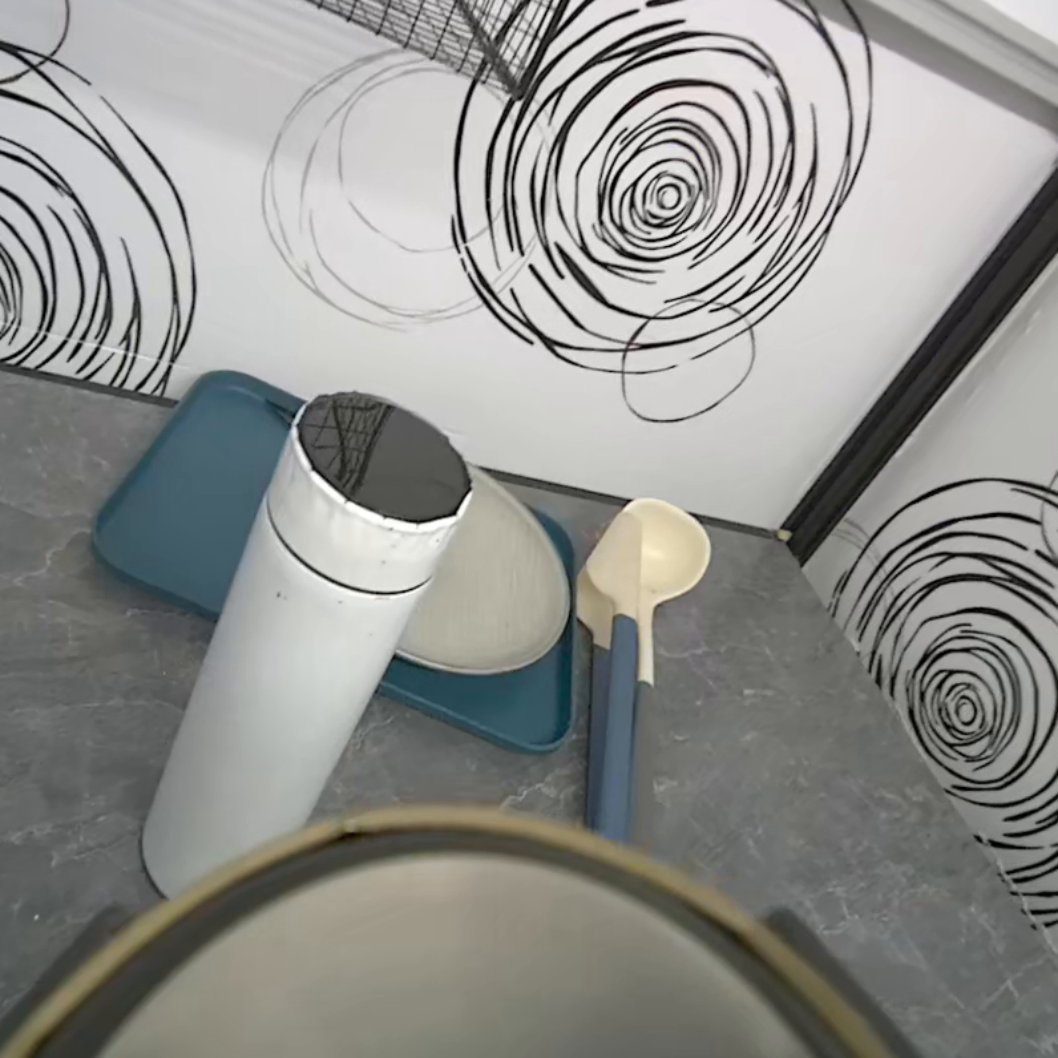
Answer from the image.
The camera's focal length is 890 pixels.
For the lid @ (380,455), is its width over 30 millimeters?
yes
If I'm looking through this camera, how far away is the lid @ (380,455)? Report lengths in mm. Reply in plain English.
Roughly 294 millimeters.
